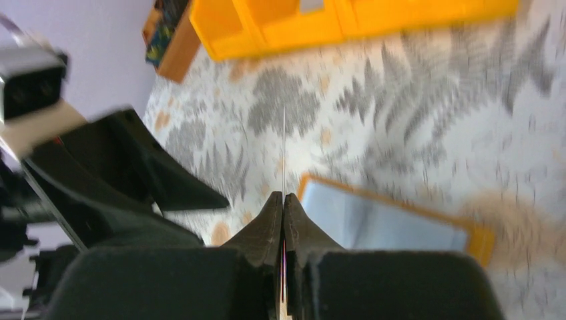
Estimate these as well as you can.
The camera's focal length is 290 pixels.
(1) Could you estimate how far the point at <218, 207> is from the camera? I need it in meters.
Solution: approximately 0.241m
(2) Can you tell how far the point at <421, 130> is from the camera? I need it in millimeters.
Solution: approximately 213mm
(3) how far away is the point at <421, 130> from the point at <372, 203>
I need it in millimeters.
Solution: approximately 66mm
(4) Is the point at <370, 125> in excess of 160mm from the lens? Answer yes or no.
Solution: yes
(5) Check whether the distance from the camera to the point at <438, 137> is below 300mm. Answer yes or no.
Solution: yes
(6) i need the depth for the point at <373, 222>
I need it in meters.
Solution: approximately 0.224m
